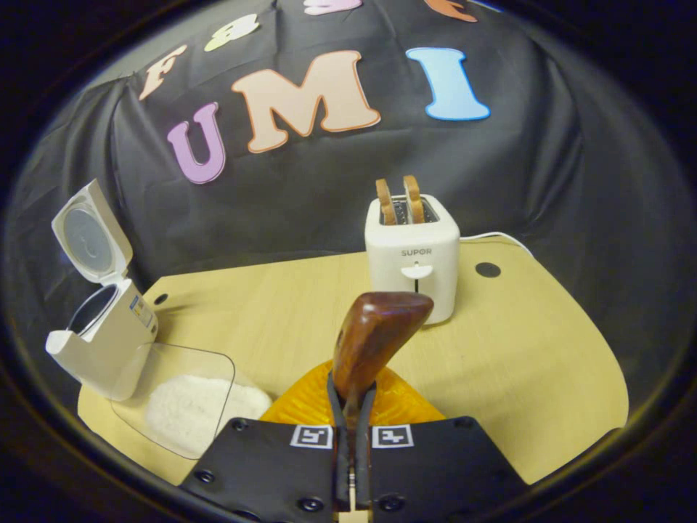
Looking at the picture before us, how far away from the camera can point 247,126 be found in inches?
19.69

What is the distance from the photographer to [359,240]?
2.167ft

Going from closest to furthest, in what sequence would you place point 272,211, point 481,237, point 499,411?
point 499,411, point 481,237, point 272,211

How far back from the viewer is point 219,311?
1.478ft

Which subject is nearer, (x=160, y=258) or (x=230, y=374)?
(x=230, y=374)

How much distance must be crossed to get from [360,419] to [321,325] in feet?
1.033

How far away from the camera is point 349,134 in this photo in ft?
1.657

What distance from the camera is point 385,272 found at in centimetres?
29.1

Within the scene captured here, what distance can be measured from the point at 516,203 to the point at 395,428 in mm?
668

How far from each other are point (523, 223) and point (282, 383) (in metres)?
0.714

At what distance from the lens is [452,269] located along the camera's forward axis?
28.0 cm

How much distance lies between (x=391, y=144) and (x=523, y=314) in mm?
512

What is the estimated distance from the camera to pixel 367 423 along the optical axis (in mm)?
67

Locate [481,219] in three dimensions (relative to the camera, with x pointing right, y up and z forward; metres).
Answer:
(0.355, 0.130, 0.544)

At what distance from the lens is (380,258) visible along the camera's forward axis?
283 millimetres

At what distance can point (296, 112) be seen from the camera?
0.476m

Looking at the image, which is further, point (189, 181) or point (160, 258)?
point (160, 258)

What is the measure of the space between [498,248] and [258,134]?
2.342 ft

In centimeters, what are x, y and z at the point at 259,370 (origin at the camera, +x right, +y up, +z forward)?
(-13.6, -18.7, 29.9)

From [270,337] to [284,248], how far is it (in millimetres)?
397

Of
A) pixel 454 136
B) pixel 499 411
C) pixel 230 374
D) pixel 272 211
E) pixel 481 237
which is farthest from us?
pixel 272 211

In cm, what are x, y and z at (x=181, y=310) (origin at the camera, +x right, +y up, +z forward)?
(-42.6, -13.8, 46.9)

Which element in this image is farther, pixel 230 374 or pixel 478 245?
pixel 478 245
